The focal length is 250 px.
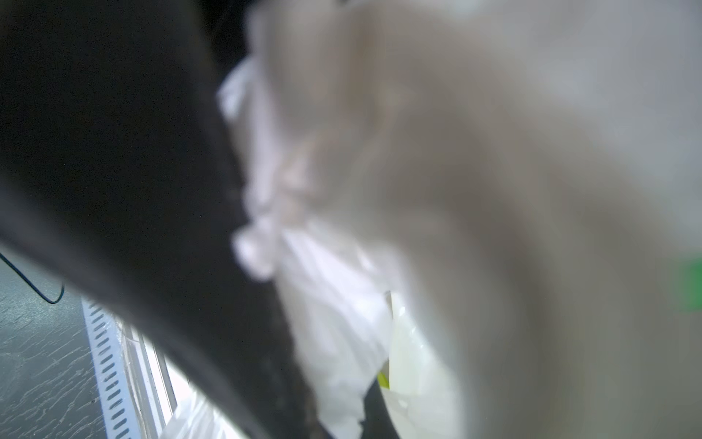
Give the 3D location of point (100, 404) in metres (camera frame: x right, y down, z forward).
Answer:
(-0.315, 0.226, 0.312)

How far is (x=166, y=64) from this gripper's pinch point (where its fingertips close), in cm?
9.7

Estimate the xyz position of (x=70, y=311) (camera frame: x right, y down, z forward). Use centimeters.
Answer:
(-39.9, 13.1, 35.3)

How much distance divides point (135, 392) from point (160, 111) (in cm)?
43.5

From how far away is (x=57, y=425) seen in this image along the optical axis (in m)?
0.312

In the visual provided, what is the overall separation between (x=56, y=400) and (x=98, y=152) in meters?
0.518

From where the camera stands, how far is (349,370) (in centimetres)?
6.1

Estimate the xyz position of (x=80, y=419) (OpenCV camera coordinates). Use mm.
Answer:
(-338, 242, 310)

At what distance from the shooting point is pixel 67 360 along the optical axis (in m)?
0.334

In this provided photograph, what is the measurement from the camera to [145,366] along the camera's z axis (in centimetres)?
32.0

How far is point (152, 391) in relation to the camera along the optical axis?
12.16 inches

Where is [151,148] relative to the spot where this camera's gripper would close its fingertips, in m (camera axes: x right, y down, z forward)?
(-0.023, -0.058, -0.067)

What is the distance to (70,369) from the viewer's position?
33.0 centimetres

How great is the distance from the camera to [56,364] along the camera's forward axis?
335 mm

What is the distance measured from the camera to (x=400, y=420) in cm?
14.2

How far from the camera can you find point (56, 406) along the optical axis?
1.046 ft

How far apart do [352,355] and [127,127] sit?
6.3 cm

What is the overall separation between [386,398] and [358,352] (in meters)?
0.109
